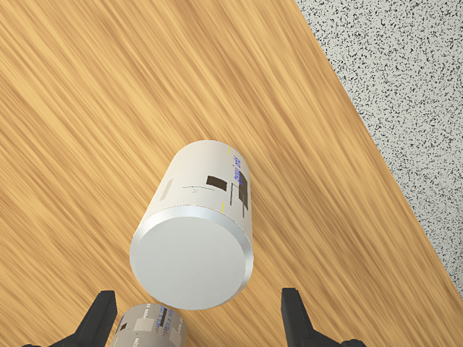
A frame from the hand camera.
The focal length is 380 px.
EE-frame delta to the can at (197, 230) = Left by 0.003 m / up by 0.015 m / forward by 0.034 m
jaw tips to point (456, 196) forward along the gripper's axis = 0.149 m
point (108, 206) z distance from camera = 0.326 m
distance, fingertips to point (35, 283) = 0.261 m
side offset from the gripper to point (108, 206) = Left by 0.089 m
